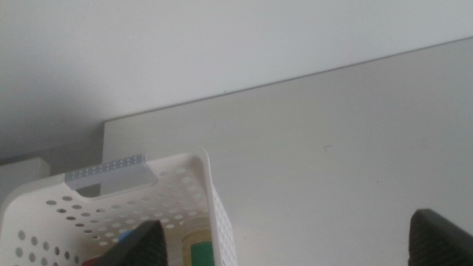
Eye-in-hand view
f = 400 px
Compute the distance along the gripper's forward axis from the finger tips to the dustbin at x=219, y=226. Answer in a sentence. The axial distance from the jaws to the dustbin at x=219, y=226 is 175 millimetres.
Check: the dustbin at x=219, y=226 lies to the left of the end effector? Yep.
